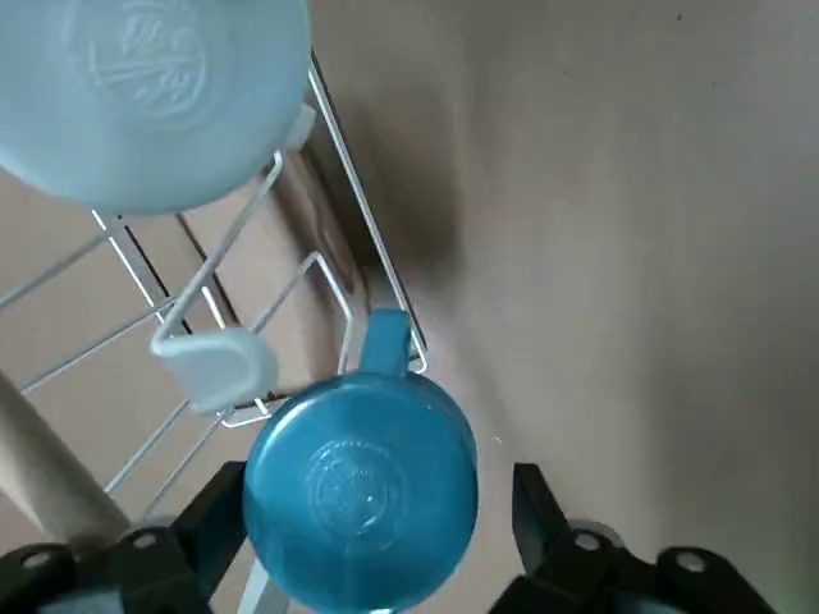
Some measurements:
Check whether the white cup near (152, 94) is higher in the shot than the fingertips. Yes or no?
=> yes
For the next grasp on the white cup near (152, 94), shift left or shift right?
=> left
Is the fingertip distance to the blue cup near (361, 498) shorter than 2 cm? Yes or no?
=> no
